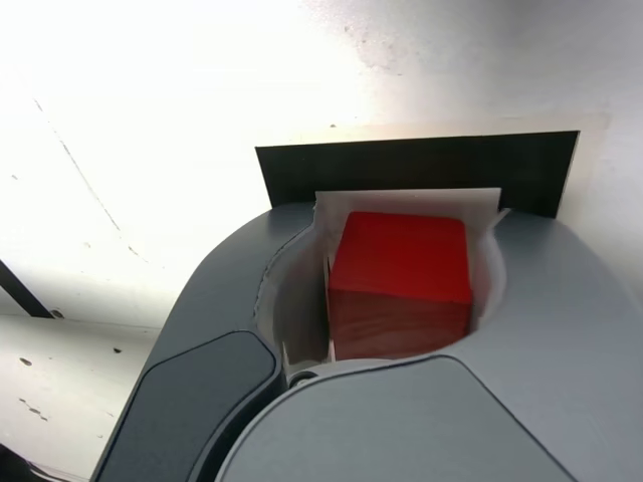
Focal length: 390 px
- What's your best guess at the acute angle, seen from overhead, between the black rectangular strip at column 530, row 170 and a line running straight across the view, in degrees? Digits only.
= 8
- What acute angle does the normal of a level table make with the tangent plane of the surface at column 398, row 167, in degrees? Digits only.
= 90
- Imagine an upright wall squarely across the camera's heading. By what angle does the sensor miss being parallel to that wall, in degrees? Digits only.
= 47
